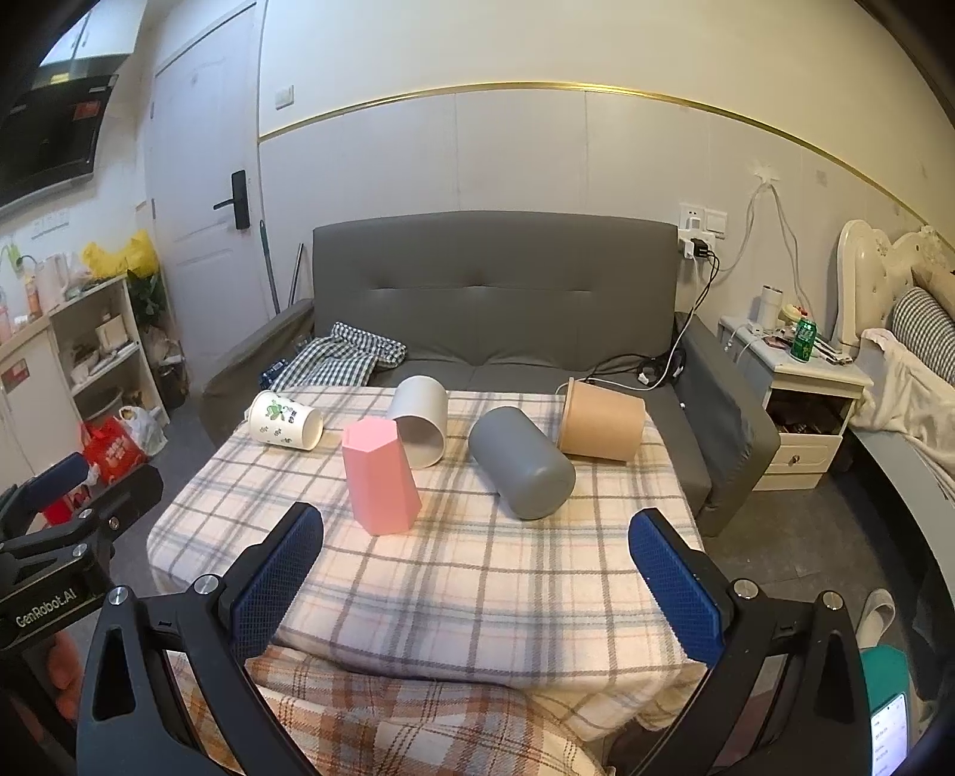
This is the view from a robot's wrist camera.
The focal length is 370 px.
Which way in the image would the white cup @ (280, 421) need to slide to cover the tan cup @ (601, 424), left or right? -> right
Which way would a fan aimed from the grey cup @ (532, 475) at the white cup @ (280, 421) push the air, left or right as seen by the camera? -> left
From the camera's view, does putting your hand on the left side of the grey cup @ (532, 475) and pushing move the grey cup @ (532, 475) toward the pink cup @ (386, 502)? -> no
